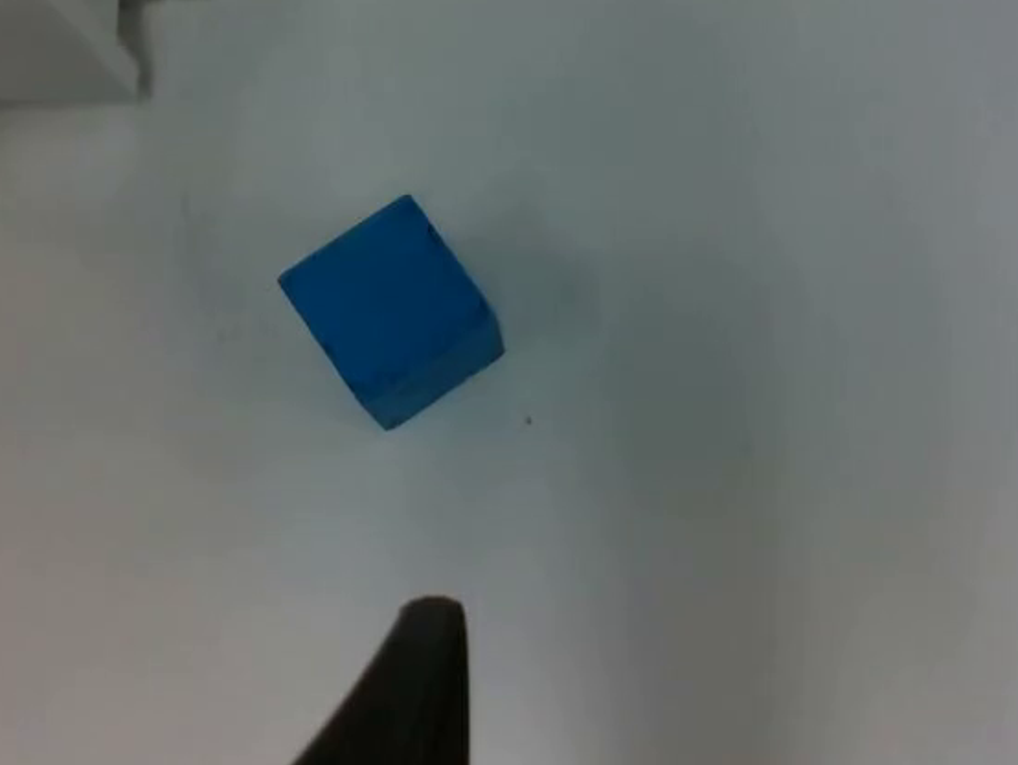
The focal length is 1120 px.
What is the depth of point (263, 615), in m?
0.368
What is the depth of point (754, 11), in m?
0.408
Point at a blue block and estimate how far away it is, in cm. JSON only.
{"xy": [386, 309], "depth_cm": 33.8}
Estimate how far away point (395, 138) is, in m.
0.406
